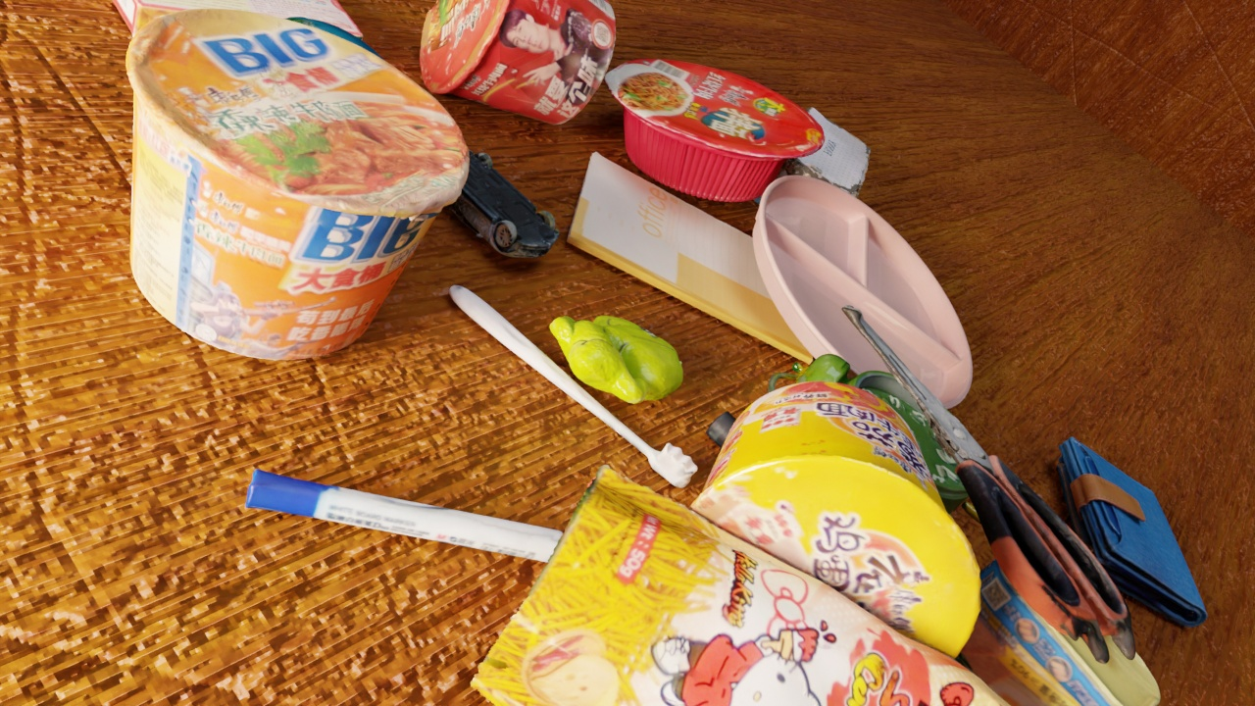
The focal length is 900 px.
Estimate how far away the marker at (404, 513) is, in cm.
40.0
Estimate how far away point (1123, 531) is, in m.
0.683
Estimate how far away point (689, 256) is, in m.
0.703
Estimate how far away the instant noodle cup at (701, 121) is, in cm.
78.4
